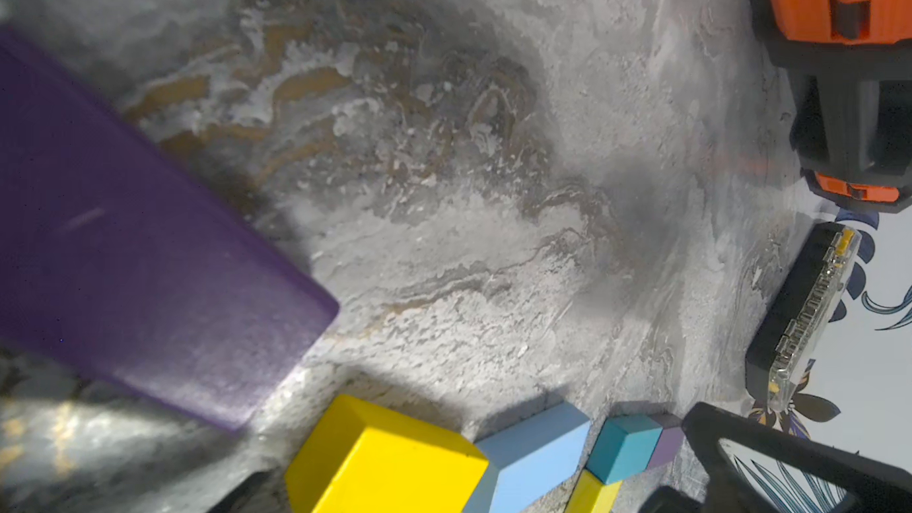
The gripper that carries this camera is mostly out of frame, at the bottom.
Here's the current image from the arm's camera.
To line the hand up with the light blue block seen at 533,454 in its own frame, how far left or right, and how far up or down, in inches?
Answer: Right by 0.6 in, down by 2.2 in
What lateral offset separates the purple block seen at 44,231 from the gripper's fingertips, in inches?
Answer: Left by 2.2 in
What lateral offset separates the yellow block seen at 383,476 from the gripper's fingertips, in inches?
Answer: Left by 1.1 in
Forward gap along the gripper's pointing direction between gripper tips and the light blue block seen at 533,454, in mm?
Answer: About 56 mm
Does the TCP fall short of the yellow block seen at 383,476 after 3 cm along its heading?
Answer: No
